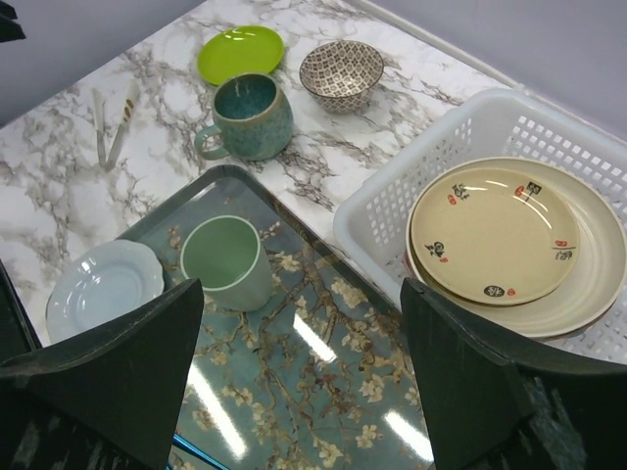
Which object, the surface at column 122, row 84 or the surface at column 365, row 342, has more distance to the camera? The surface at column 122, row 84 is farther.
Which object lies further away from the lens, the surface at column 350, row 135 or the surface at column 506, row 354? That would be the surface at column 350, row 135.
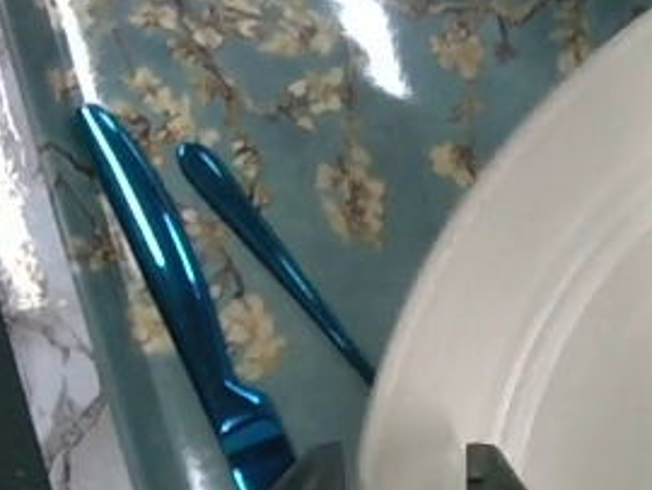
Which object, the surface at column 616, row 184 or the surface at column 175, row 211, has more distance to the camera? The surface at column 175, row 211 is farther.
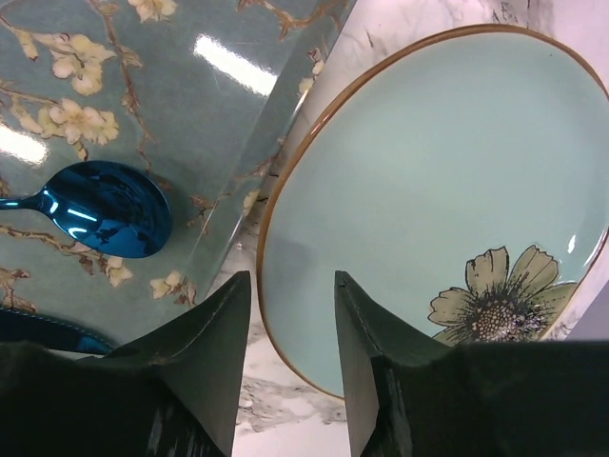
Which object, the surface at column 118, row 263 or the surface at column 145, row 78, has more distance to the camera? The surface at column 118, row 263 is farther.
